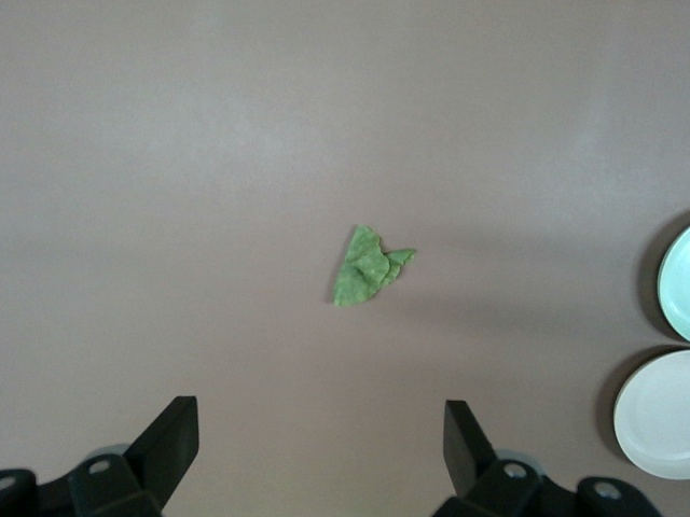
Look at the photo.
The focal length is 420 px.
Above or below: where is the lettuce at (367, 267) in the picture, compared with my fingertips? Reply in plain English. In the picture, the lettuce at (367, 267) is above the fingertips.
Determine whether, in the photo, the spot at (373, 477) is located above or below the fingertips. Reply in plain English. In the photo, the spot at (373, 477) is below the fingertips.
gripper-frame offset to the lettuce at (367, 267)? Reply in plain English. The move is 3.5 centimetres to the right, 2.1 centimetres up and 40.3 centimetres forward.
